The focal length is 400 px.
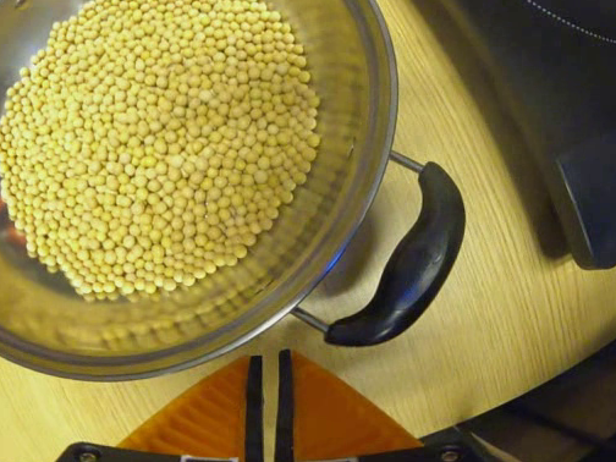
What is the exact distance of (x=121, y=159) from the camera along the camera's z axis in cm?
17.4

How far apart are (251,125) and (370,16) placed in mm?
82

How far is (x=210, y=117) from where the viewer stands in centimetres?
17.8

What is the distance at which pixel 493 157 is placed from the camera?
0.19 m

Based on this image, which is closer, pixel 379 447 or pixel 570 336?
pixel 379 447

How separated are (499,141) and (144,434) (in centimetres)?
21.3

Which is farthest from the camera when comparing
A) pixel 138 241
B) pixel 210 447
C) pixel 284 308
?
pixel 138 241

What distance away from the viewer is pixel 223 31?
178 mm

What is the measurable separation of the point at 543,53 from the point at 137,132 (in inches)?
8.19

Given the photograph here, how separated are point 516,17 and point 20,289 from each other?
291mm

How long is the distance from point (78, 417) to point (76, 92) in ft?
0.69

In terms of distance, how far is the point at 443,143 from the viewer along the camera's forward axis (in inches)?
7.45

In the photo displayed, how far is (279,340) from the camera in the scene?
182 millimetres

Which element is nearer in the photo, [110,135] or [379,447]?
[379,447]

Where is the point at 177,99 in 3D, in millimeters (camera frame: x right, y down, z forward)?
(-65, -74, 177)

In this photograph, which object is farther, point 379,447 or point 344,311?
point 344,311

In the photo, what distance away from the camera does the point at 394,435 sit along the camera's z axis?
0.09 meters

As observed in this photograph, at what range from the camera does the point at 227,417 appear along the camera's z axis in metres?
0.10

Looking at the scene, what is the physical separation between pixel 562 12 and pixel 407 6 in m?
0.10

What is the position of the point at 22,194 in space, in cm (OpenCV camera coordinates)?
(-15.2, -1.7, 16.9)

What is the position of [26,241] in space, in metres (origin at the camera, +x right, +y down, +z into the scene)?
(-0.146, 0.012, 0.167)

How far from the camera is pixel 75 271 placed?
0.17 meters

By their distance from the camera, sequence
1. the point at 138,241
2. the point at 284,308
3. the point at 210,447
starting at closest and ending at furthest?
the point at 210,447
the point at 284,308
the point at 138,241
